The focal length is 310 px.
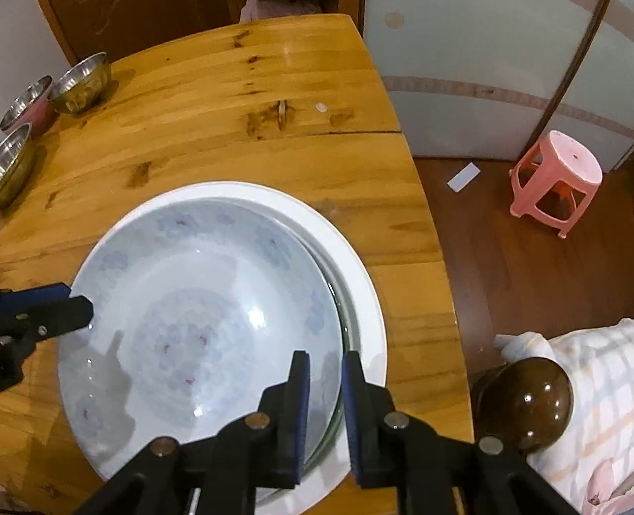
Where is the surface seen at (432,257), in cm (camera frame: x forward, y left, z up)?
(19.9, -7.7, 0.1)

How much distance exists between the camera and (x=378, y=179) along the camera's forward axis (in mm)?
229

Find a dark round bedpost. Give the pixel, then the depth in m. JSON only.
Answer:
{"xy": [520, 401], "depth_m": 0.245}

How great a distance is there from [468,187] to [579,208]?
45.0cm

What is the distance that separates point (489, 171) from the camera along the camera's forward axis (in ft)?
3.56

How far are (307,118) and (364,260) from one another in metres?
0.15

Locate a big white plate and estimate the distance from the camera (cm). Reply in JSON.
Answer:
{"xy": [364, 285], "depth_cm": 17.3}

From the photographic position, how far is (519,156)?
108.6 cm

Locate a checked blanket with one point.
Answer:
[628, 361]

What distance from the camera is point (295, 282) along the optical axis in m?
0.16

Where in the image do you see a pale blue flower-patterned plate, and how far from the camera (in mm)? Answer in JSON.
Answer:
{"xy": [201, 326], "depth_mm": 170}

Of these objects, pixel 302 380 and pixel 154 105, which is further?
pixel 154 105

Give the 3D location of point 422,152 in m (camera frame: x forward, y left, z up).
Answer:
(1.088, -0.398, 0.404)

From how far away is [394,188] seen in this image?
225mm

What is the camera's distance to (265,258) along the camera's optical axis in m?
0.17

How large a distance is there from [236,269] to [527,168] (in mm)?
1289

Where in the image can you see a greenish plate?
(349, 335)

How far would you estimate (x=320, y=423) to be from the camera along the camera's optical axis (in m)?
0.13

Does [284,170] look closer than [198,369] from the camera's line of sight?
No

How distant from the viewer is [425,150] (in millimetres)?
1073

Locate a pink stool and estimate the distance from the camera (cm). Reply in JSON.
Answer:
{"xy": [557, 179], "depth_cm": 77.2}

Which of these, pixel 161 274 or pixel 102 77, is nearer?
pixel 161 274

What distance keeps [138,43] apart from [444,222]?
156.0 centimetres
